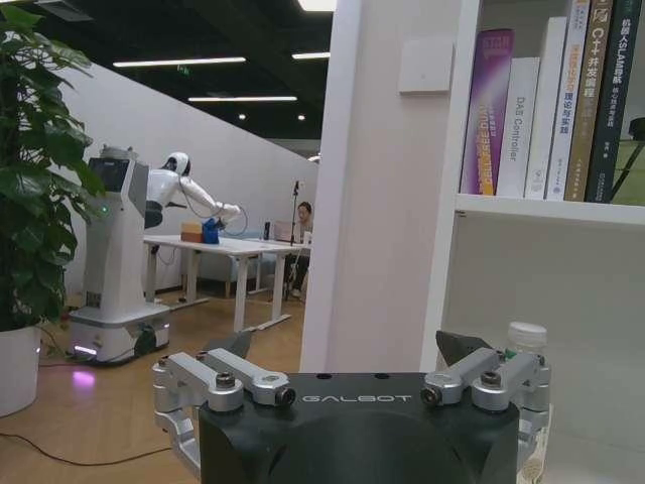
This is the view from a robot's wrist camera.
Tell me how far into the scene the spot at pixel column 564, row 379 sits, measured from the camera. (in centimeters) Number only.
60.9

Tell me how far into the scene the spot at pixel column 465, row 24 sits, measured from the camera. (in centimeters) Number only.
42.3

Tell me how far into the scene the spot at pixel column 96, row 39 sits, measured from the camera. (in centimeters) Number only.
669.6

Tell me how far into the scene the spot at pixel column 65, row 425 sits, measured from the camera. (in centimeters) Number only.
176.7

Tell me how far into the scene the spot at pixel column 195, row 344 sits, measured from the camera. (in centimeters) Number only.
293.8

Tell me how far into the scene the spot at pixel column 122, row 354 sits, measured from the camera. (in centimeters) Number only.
242.7

